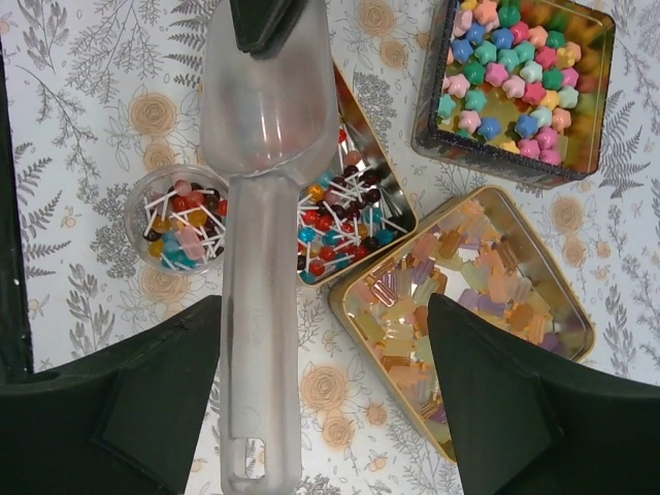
What's the straight-line gap from fingertip to the gummy tin located at <378, 303>?
1) 53 mm
2) 228 mm
3) 109 mm
Answer:
2
